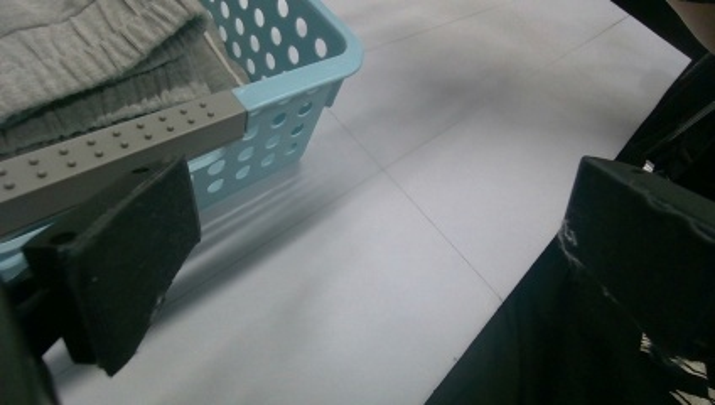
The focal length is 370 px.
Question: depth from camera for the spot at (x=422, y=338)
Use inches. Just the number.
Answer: 7.4

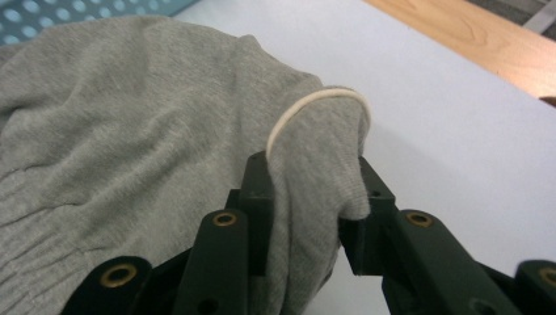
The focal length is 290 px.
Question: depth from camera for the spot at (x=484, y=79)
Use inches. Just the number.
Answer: 9.3

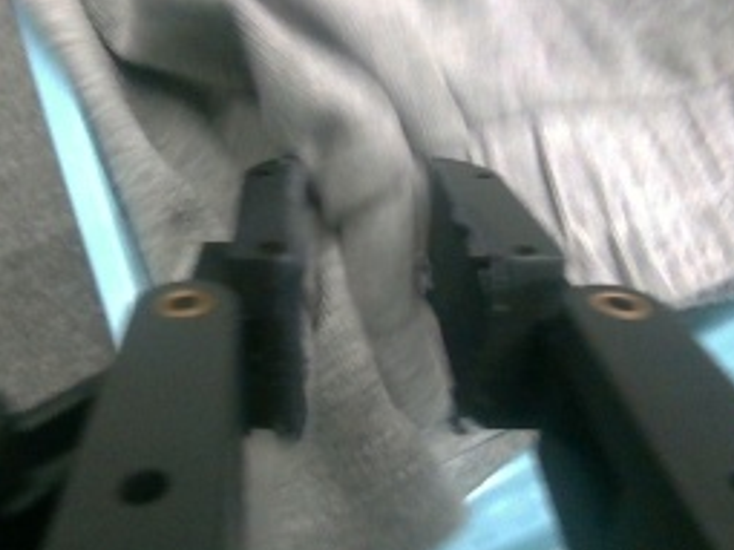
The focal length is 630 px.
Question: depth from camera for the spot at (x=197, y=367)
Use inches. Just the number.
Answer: 2.7

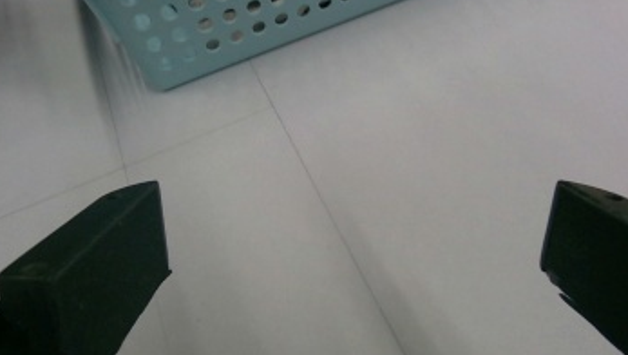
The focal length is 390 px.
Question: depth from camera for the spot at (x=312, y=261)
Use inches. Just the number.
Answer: 7.4

